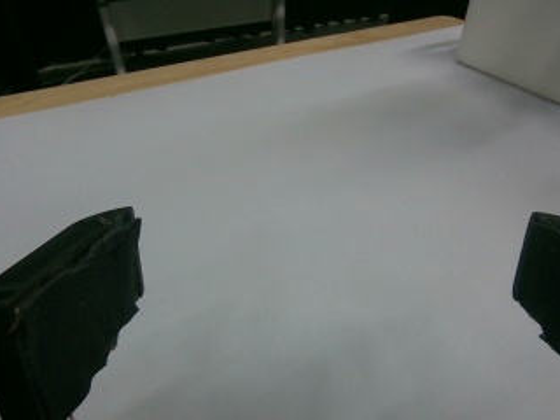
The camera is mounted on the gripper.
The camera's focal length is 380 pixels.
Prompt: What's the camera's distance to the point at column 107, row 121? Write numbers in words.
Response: three hundred thirty-seven millimetres

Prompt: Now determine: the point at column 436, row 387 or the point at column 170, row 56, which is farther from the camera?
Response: the point at column 170, row 56

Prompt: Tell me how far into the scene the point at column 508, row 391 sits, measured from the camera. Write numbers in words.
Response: one hundred sixty-six millimetres

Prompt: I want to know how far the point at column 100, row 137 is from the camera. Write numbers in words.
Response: three hundred eighteen millimetres

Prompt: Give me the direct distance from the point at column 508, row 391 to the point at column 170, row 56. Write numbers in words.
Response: two thousand one hundred forty-nine millimetres

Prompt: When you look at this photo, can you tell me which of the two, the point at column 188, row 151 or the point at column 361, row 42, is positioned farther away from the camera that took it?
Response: the point at column 361, row 42

